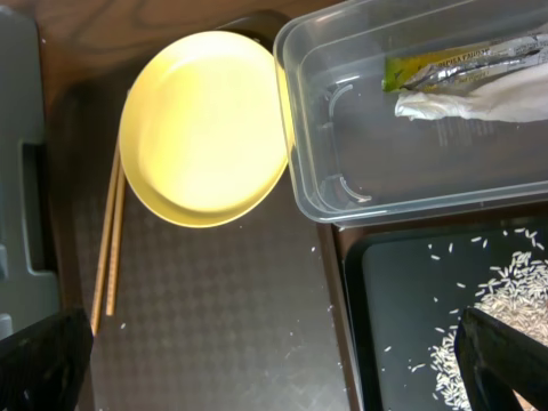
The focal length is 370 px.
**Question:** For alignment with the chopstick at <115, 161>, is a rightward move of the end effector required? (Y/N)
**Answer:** N

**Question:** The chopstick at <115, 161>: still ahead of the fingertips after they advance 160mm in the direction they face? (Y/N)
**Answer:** Y

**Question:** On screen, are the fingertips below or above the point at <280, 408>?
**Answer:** above

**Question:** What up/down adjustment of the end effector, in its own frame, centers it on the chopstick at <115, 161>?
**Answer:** 53mm down

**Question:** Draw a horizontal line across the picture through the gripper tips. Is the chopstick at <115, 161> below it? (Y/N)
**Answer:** N

